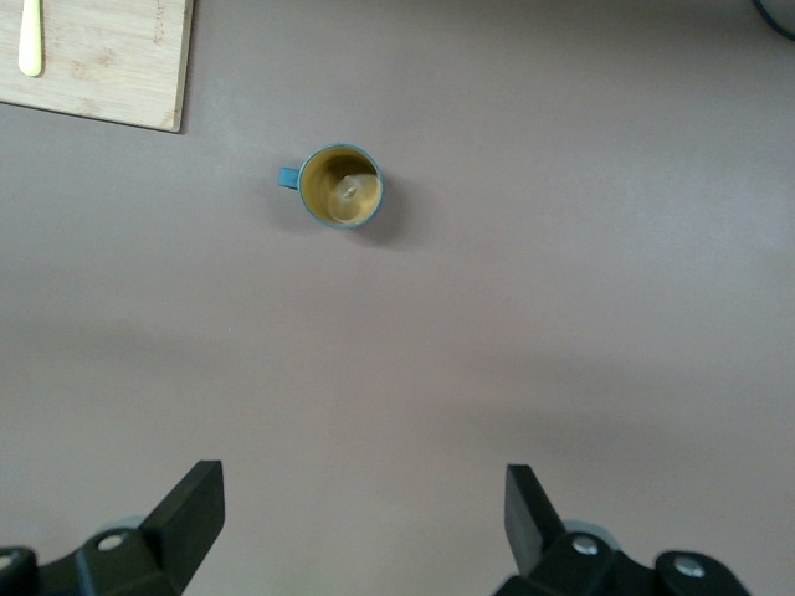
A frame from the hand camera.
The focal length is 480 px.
The in-plane displacement between the gripper axis and the mug at (338, 183) amounts to 5.7 centimetres to the left and 14.8 centimetres up.
The approach-axis offset between the TCP and the mug at (338, 183) is 41.1 centimetres.
